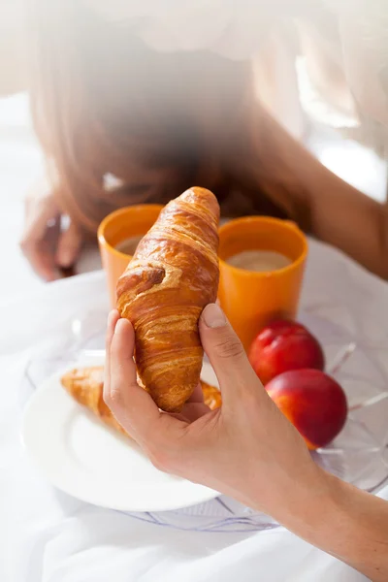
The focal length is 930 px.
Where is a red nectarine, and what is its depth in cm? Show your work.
Pixel: (310, 404)
Opposite edges: (282, 373), (338, 434)
Span in the image = √((338 − 282)² + (434 − 373)²) = 83 px
True span ≈ 6.1 cm
Distance from the camera = focal length × true span / span in the image = 930 × 6.1 / 83 = 68.3 cm
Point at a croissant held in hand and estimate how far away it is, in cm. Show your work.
Pixel: (172, 295)
Opposite edges: (158, 405), (187, 190)
Span in the image = √((187 − 158)² + (405 − 190)²) = 217 px
True span ≈ 13.5 cm
Distance from the camera = focal length × true span / span in the image = 930 × 13.5 / 217 = 57.9 cm
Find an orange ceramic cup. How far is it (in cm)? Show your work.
Pixel: (260, 287)
Opposite edges: (247, 349), (268, 217)
Span in the image = √((268 − 247)² + (349 − 217)²) = 134 px
True span ≈ 11.1 cm
Distance from the camera = focal length × true span / span in the image = 930 × 11.1 / 134 = 77.0 cm
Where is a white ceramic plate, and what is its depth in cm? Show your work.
Pixel: (100, 456)
Opposite edges: (24, 413), (201, 502)
Span in the image = √((201 − 24)² + (502 − 413)²) = 198 px
True span ≈ 14.3 cm
Distance from the camera = focal length × true span / span in the image = 930 × 14.3 / 198 = 67.2 cm
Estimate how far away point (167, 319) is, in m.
0.569
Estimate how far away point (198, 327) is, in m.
0.574
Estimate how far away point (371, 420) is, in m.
0.726
